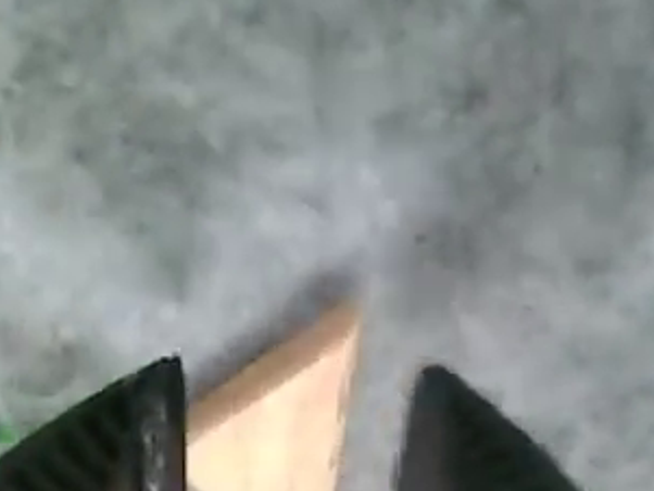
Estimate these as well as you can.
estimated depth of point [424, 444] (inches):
4.6
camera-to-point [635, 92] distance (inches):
4.7
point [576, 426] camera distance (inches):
5.5
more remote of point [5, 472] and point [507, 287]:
point [507, 287]
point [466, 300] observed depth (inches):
5.2
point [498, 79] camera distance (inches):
4.6
